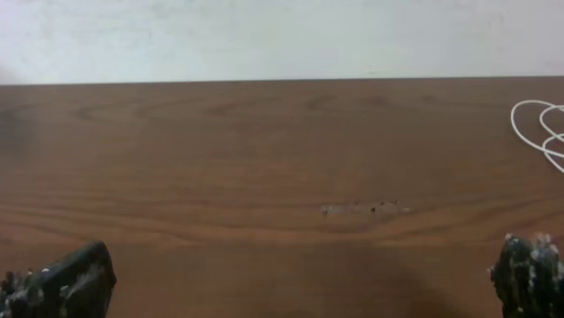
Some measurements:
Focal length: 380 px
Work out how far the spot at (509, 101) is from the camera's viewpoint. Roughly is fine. About 20 inches
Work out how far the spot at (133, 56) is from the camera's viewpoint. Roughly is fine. About 24 inches
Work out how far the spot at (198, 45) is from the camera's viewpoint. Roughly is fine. About 23 inches
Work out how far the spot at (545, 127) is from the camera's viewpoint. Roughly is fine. About 18 inches
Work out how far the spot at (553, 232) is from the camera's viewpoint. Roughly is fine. About 13 inches
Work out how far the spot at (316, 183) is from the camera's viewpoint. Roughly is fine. About 15 inches
